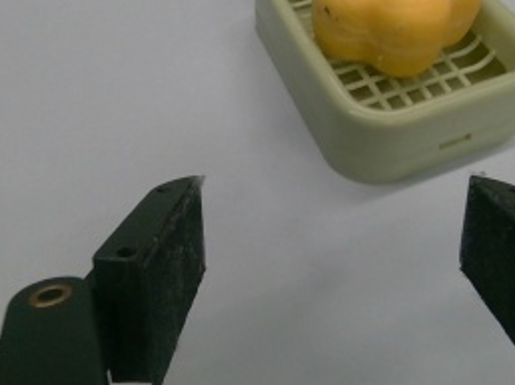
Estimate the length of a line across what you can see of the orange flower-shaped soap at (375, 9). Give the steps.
Physical size ≈ 6.1 cm
Opposite edges: (312, 9), (478, 9)
Size in the image = 478 - 312 = 166 px
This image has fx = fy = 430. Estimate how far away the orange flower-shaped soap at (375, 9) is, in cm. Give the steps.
Distance from the camera = focal length × physical size / size in the image = 430 × 6.1 / 166 = 15.8 cm
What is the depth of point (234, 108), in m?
0.19
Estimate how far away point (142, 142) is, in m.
0.18
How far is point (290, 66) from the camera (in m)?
0.18
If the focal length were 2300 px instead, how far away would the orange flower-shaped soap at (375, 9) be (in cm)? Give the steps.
Distance from the camera = focal length × physical size / size in the image = 2300 × 6.1 / 166 = 84.5 cm
